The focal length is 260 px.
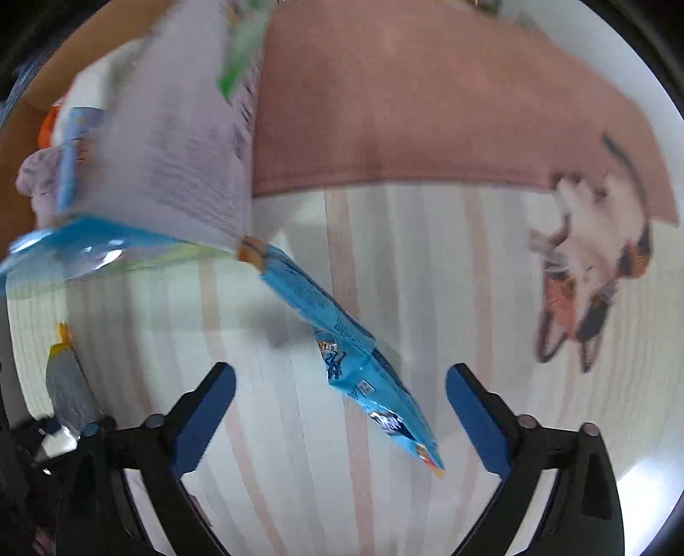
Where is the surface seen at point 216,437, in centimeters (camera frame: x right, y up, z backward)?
(-8.5, -10.3, -14.9)

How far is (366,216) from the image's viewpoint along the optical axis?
0.14 meters

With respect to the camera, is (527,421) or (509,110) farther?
(509,110)

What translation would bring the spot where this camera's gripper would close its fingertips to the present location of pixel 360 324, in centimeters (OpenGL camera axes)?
(1.0, 1.8, -1.3)

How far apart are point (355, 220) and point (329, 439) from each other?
5.27 inches

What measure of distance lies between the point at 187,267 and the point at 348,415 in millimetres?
135

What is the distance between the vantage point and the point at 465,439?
0.15 m

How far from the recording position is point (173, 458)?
0.173 feet

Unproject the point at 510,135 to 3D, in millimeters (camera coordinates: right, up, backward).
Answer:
(127, 114, -139)

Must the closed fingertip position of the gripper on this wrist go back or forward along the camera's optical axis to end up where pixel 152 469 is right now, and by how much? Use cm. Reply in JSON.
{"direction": "back", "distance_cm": 8.8}

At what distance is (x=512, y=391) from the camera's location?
0.478 ft

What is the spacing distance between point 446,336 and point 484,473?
13.0 centimetres

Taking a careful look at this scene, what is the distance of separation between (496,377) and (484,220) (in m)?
0.10

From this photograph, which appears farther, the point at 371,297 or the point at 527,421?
the point at 371,297

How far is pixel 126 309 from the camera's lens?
0.482 ft

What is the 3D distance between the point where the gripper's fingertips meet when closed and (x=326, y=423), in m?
0.05

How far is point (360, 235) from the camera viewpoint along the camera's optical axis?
0.472 feet

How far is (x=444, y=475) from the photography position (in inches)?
5.83

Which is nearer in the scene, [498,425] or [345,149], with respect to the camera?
[498,425]

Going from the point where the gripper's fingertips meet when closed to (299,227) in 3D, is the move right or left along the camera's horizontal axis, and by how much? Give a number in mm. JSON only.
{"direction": "left", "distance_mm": 23}

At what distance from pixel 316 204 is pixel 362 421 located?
0.13m

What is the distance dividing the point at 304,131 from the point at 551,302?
20.4 cm

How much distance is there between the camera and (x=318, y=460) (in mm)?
149

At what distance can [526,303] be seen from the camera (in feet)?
0.47

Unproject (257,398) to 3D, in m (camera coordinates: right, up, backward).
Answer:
(-0.050, -0.067, -0.147)
